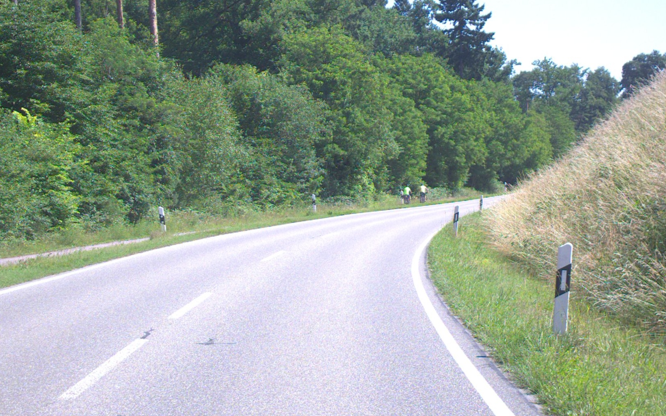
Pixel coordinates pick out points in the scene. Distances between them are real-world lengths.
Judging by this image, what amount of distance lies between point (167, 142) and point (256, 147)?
346 inches

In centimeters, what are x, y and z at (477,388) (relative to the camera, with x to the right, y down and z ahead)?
(110, 137, 1068)

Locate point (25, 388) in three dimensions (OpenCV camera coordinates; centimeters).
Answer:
(-230, 134, 1041)

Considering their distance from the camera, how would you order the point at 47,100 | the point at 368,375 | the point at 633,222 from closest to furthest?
the point at 368,375 < the point at 633,222 < the point at 47,100

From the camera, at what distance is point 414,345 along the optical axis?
44.6 feet

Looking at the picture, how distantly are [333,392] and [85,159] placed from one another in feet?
146

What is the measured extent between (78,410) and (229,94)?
6255cm

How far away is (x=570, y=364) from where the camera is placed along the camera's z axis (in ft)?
36.0

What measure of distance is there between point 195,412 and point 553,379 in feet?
9.03

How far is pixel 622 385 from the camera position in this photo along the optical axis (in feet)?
31.6

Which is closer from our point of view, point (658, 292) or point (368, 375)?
point (368, 375)

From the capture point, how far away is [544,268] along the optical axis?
2404 cm

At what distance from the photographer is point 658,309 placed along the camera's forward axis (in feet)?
48.1

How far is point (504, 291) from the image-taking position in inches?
712

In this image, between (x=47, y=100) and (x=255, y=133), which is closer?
(x=47, y=100)

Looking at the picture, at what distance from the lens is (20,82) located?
5616 cm

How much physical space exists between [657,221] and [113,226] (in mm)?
38005

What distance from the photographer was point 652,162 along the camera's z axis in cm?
2526

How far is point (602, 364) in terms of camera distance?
11.0 metres

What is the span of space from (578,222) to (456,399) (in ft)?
51.5

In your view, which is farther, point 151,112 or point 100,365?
point 151,112

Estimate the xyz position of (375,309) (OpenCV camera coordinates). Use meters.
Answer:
(0.53, 1.26, 17.39)

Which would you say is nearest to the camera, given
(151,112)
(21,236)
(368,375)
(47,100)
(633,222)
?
(368,375)
